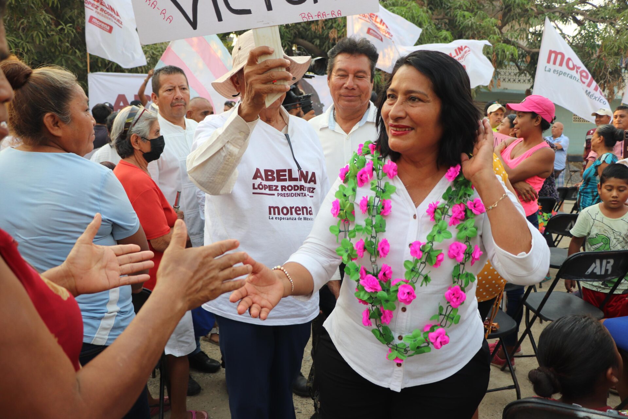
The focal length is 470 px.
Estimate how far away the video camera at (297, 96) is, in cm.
318.8
